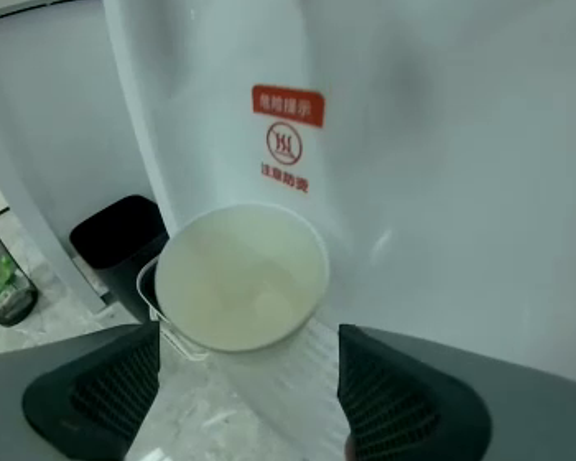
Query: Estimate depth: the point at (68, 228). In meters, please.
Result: 0.473 meters
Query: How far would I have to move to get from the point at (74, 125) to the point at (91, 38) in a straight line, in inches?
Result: 7.6 inches
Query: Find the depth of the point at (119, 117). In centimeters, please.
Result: 46.0 centimeters
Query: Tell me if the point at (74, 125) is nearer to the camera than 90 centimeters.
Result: Yep
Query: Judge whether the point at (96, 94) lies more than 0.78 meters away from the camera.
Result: Nope
